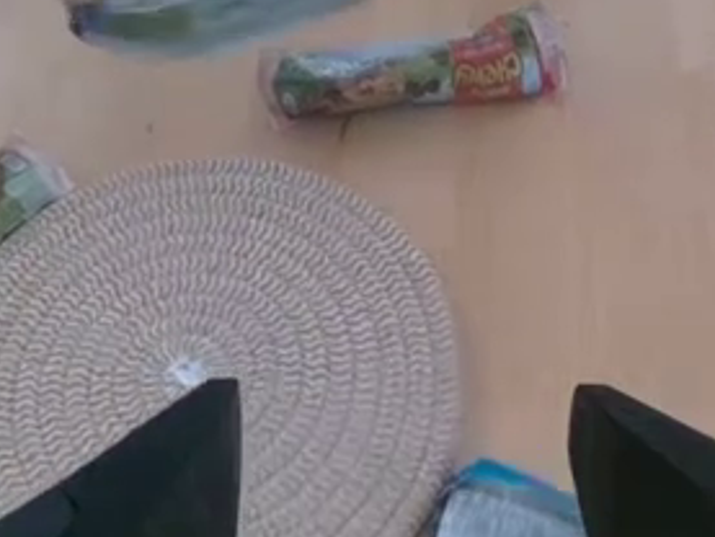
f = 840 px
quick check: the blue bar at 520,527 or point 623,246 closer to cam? blue bar at 520,527
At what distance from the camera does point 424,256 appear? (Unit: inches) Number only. 12.9
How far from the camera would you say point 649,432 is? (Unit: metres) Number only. 0.089
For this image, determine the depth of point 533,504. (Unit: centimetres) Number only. 26.0
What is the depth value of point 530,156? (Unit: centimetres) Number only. 35.8
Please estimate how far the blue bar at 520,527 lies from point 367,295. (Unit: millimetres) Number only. 103
